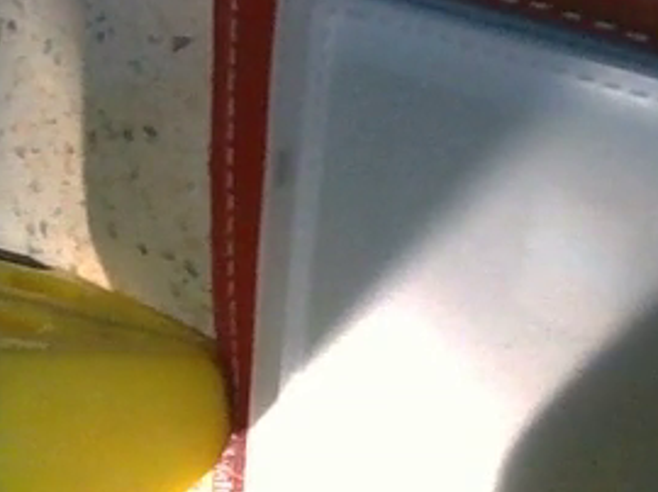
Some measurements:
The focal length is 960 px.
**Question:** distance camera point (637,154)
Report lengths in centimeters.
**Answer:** The image puts point (637,154) at a depth of 7.3 cm.

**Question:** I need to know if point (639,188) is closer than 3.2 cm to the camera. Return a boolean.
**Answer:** False

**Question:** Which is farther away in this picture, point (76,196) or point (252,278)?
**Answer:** Of point (76,196) and point (252,278), the more distant from the viewpoint is point (76,196).

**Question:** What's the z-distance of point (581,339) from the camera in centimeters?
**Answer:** The z-distance from the camera to point (581,339) is 8.2 cm.

